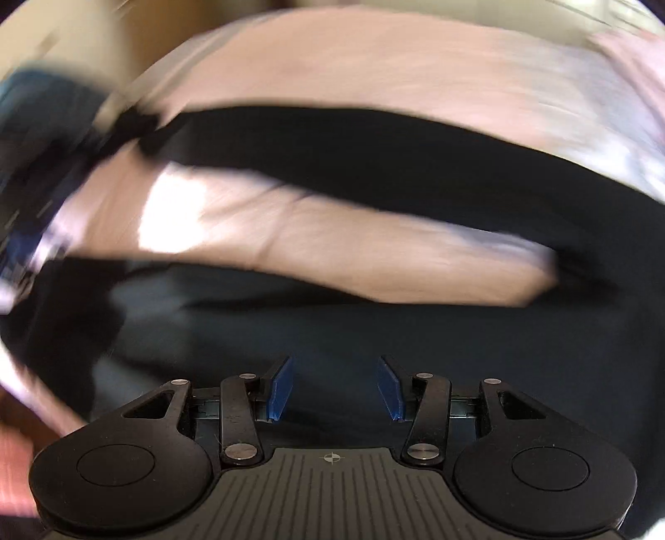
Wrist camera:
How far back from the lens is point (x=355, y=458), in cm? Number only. 6
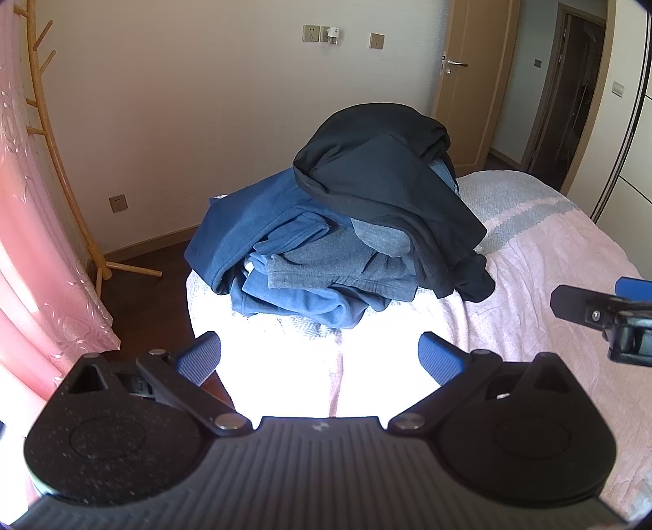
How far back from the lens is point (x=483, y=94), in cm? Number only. 170
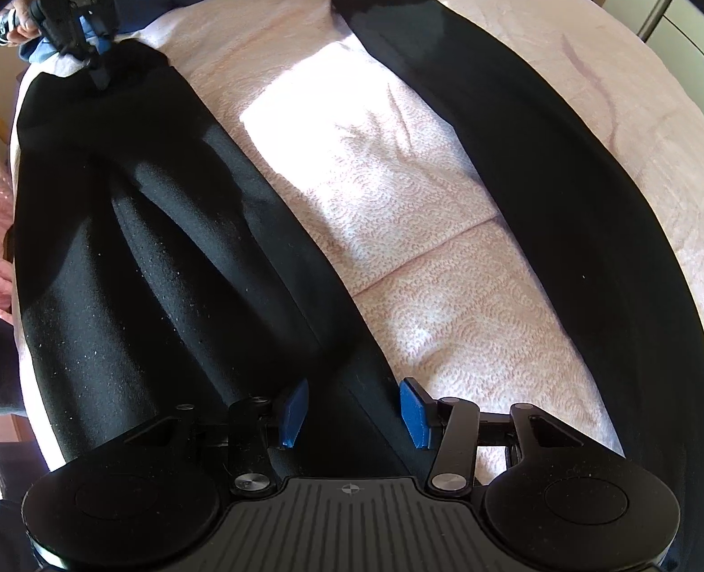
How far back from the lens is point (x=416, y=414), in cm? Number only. 11
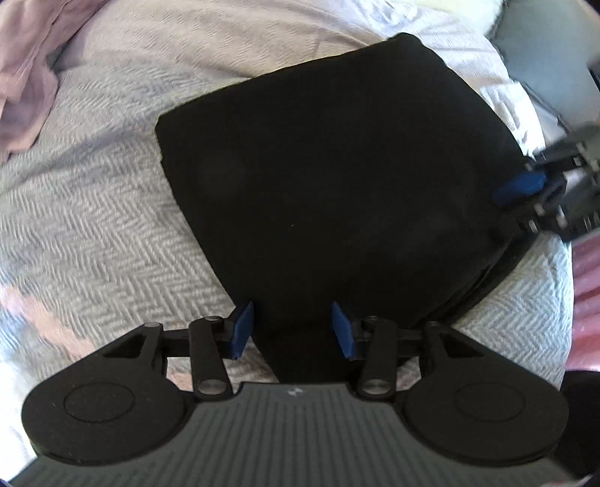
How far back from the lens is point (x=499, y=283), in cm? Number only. 18
